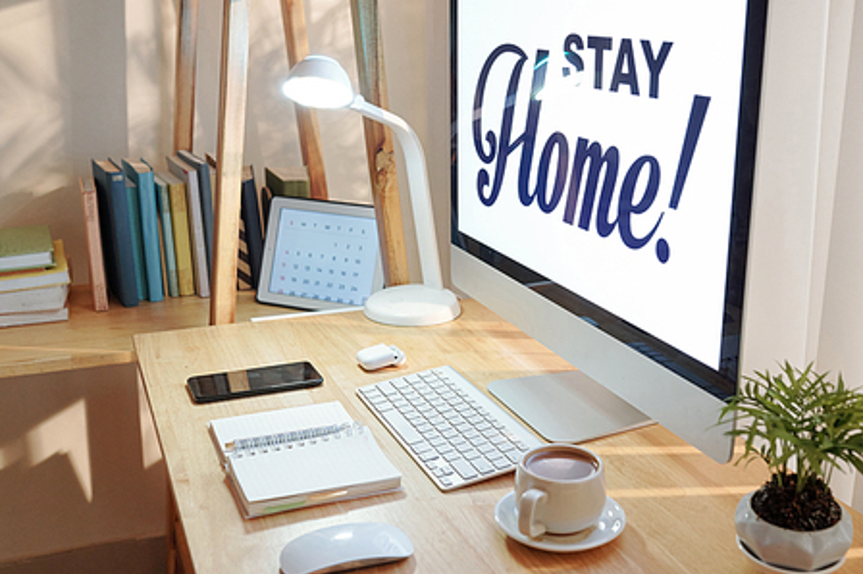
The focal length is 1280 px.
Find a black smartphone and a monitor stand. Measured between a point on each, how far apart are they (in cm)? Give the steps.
Black smartphone: pixel (253, 382), depth ≈ 154.4 cm
Monitor stand: pixel (567, 407), depth ≈ 146.6 cm
Difference across the image ≈ 37.4 cm
Depth difference = 154.4 − 146.6 = 7.8 cm
Total distance = √(difference across the image² + depth difference²) = √(37.4² + 7.8²) = 38.2 cm
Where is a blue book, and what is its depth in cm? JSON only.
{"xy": [116, 232], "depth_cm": 195.5}
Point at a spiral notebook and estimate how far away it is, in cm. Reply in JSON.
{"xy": [299, 459], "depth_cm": 133.9}
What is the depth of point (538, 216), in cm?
149.2
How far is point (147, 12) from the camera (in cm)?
206.7
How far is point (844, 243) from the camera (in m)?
1.416
